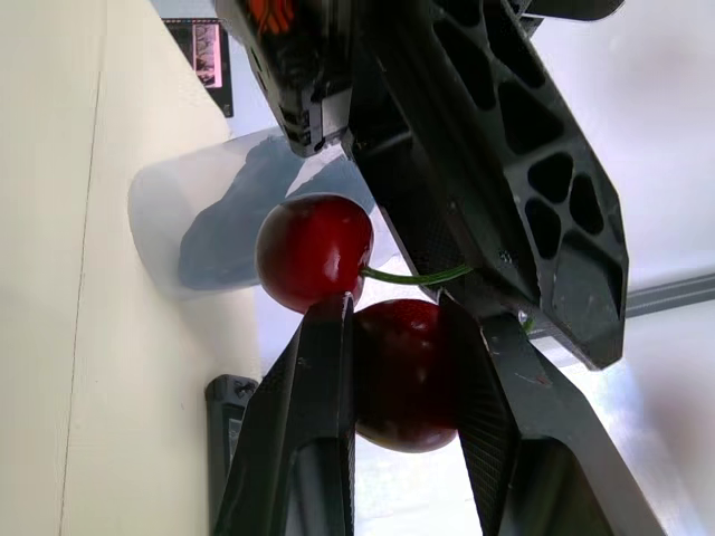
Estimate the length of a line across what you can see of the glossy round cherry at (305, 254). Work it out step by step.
Real size ≈ 2.9 cm
Endpoints: (256, 254), (370, 254)
Size in the image = 370 - 256 = 114 px
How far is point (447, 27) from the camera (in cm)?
7.0
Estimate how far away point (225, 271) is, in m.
0.44
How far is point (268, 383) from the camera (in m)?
0.07
